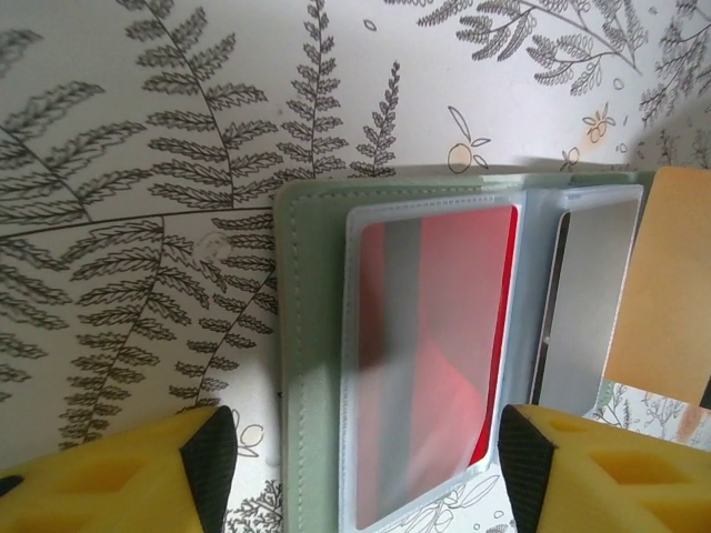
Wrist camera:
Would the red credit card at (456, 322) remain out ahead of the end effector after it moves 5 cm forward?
No.
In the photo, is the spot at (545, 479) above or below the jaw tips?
The spot at (545, 479) appears below the jaw tips in the photo.
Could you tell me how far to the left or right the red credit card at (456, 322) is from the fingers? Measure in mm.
25 mm right or so.
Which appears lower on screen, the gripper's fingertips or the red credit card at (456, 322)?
In the picture, the gripper's fingertips appear lower than the red credit card at (456, 322).
